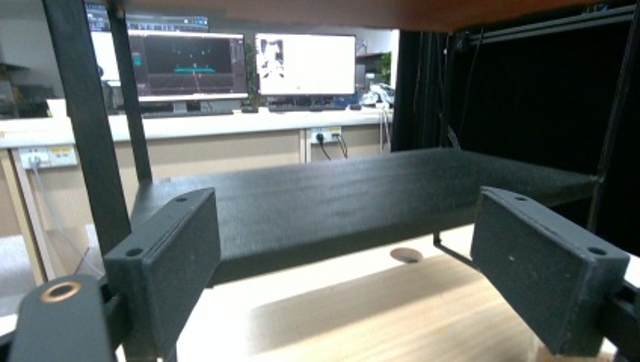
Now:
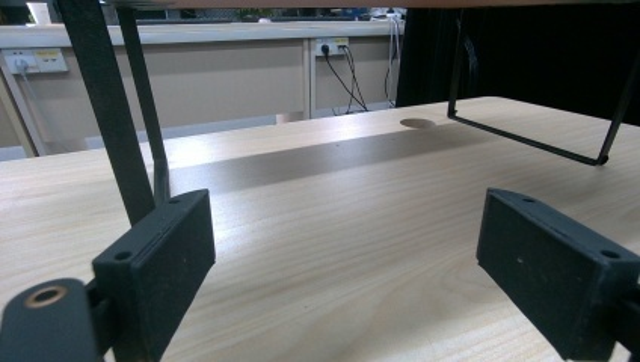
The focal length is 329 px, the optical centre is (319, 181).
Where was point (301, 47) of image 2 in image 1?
[297, 136]
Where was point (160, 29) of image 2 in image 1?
[166, 123]
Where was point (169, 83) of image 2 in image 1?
[172, 172]
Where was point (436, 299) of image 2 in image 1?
out of view
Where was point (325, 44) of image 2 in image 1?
[320, 133]
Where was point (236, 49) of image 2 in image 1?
[236, 139]
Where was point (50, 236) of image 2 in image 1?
out of view
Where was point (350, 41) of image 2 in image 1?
[343, 129]
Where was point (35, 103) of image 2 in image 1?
[42, 194]
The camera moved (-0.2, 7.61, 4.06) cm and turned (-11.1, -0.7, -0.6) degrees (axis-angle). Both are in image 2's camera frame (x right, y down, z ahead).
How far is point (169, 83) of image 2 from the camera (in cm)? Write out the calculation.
In image 1: (172, 172)
Lens distortion: small
With the camera's turn undone = (172, 172) rotated by (11.1, 0.7, 0.6) degrees = (174, 106)
Parallax in y = 106 − 83 = 23 px
Pixels from centre = 106 − 181 = -75 px
Depth = (focal length × move down − pixels from centre × move ahead) ÷ parallax = (329 × 7.61 − (-75) × 4.06) ÷ 23 = (2503.69 − (-304.5)) ÷ 23 = 2808.19 ÷ 23 = 122.1 cm
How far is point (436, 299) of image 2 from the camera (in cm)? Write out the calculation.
In image 1: out of view, so can't triangulate
Depth ≈ 20.9 cm
